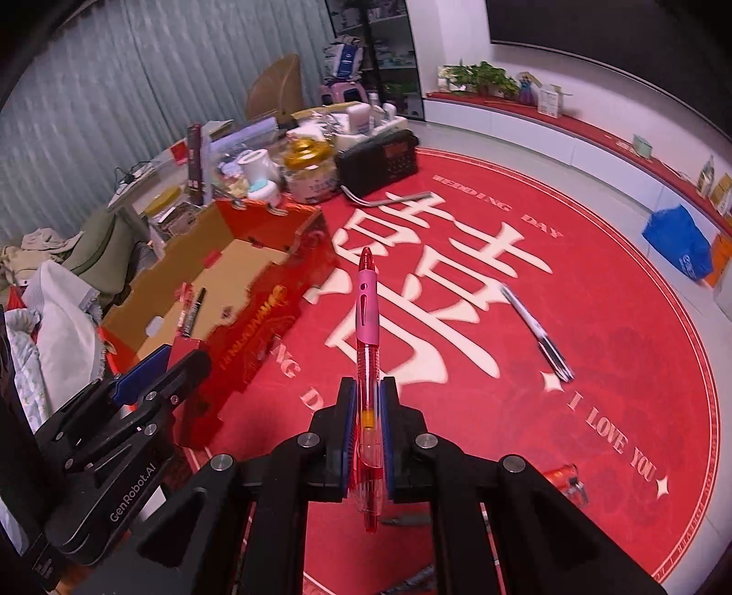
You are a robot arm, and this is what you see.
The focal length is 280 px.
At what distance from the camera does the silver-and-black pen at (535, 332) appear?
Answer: Maybe 9.8 inches.
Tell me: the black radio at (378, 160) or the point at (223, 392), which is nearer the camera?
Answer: Going with the point at (223, 392).
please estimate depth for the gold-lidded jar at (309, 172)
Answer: 16.8 inches from the camera.
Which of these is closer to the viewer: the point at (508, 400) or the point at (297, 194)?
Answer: Pretty sure it's the point at (508, 400).
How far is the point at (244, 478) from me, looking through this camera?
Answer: Around 2.5 inches.
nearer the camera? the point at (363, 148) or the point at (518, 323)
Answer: The point at (518, 323) sits closer.
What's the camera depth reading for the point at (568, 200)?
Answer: It's roughly 14.8 inches from the lens.
